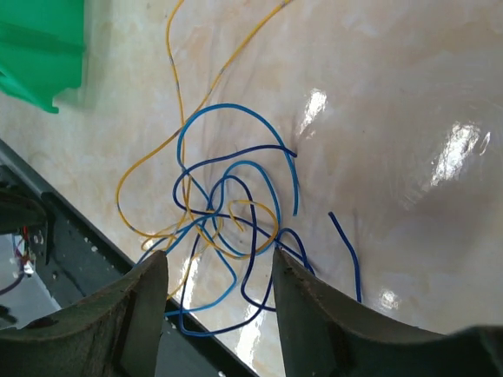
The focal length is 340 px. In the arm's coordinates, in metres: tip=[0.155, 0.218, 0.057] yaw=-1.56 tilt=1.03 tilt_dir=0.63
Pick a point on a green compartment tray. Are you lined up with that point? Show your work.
Green compartment tray: at (23, 49)
Spot straight below the gripper: (283, 242)
Error right in the picture: about -0.211 m
Error up in the picture: about 0.135 m
Picture right, in the arm's axes = (cos(yaw), sin(yaw)) = (cos(-1.56), sin(-1.56)) = (0.011, -1.000)
Picture up, in the arm's axes = (-sin(yaw), cos(yaw)) = (1.000, 0.011)
Move = error right * picture right + error up * picture up = -0.211 * (0.011, -1.000) + 0.135 * (1.000, 0.011) = (0.133, 0.212) m
New position = tip + move = (0.155, 0.218) + (0.133, 0.212) = (0.288, 0.430) m
Length of the move = sqrt(0.133^2 + 0.212^2) = 0.250 m
Lined up (within 0.02 m)? 0.250 >= 0.02, so no
